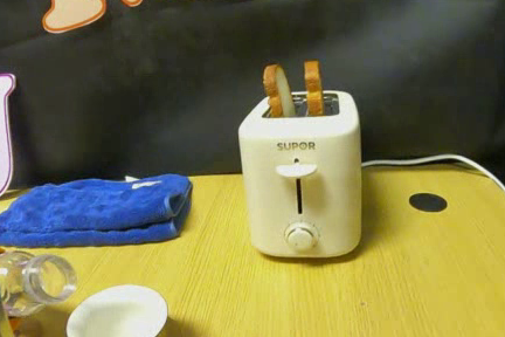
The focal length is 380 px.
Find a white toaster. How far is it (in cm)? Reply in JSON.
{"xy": [298, 150], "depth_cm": 34.5}
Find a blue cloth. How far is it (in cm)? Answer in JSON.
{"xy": [90, 212], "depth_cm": 52.3}
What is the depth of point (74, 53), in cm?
55.3
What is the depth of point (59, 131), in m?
0.645
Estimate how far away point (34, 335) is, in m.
0.321
